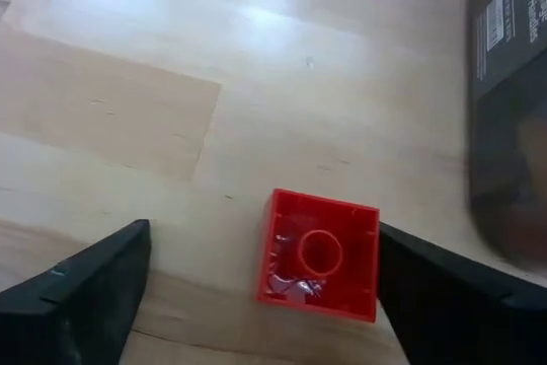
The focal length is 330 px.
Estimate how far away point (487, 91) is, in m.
0.126
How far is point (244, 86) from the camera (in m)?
0.134
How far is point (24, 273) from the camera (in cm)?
10.6
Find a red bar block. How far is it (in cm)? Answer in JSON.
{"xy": [320, 252], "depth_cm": 9.5}
